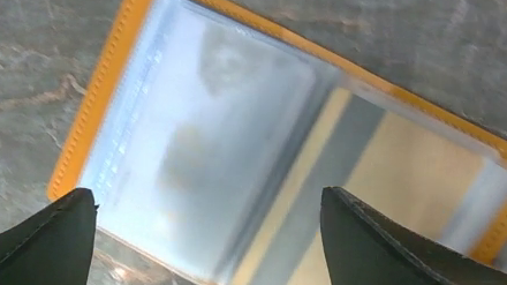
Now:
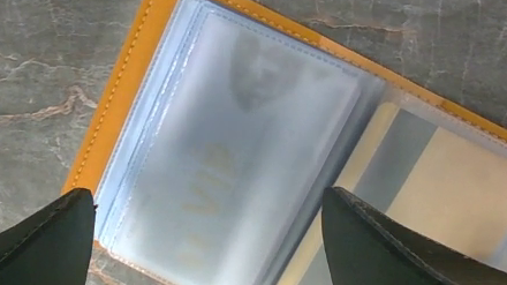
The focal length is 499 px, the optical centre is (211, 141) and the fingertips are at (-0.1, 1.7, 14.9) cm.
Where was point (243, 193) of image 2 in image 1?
[211, 171]
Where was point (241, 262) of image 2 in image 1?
[210, 235]
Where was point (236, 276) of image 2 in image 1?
[207, 249]
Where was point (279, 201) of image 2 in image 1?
[244, 178]
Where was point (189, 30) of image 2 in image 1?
[163, 24]
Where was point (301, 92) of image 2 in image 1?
[263, 80]
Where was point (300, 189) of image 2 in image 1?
[262, 168]
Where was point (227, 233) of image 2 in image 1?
[197, 208]
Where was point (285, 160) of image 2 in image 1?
[248, 141]
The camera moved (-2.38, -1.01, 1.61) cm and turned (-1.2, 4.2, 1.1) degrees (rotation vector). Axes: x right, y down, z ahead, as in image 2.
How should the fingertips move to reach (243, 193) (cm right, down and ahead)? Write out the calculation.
Match in image 1: (211, 171)
Lens distortion: small
Corrected for the turn = (211, 171) rotated by (1.2, -4.2, -1.1) degrees = (175, 161)
Disparity in x = 175 − 243 = -68 px
Pixels from centre = 175 − 211 = -36 px
Depth = (focal length × move right − pixels from centre × move ahead) ÷ disparity = (499 × (-2.38) − (-36) × 1.61) ÷ (-68) = (-1187.62 − (-57.96)) ÷ (-68) = -1129.66 ÷ (-68) = 16.6 cm
Right of the camera = (x − centre x) × depth ÷ focal length = (243 − 211) × 16.6 ÷ 499 = 1.1 cm
Down from the camera = (y − centre y) × depth ÷ focal length = (193 − 141) × 16.6 ÷ 499 = 1.7 cm
From the fingertips = (right, down, depth) − fingertips = (1.1, 1.7, 16.6) − (-0.1, 1.7, 14.9) = (1.2, 0.0, 1.7) cm
Is that point where the fingertips would close? maybe
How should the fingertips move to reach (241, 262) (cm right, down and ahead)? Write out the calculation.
Match in image 1: (210, 235)
Lens distortion: small
Corrected for the turn = (210, 235) rotated by (1.2, -4.2, -1.1) degrees = (175, 225)
Disparity in x = 175 − 241 = -66 px
Pixels from centre = 175 − 211 = -36 px
Depth = (focal length × move right − pixels from centre × move ahead) ÷ disparity = (499 × (-2.38) − (-36) × 1.61) ÷ (-66) = (-1187.62 − (-57.96)) ÷ (-66) = -1129.66 ÷ (-66) = 17.1 cm
Right of the camera = (x − centre x) × depth ÷ focal length = (241 − 211) × 17.1 ÷ 499 = 1.0 cm
Down from the camera = (y − centre y) × depth ÷ focal length = (262 − 141) × 17.1 ÷ 499 = 4.1 cm
From the fingertips = (right, down, depth) − fingertips = (1.0, 4.1, 17.1) − (-0.1, 1.7, 14.9) = (1.1, 2.4, 2.2) cm
Is that point where the fingertips would close? no
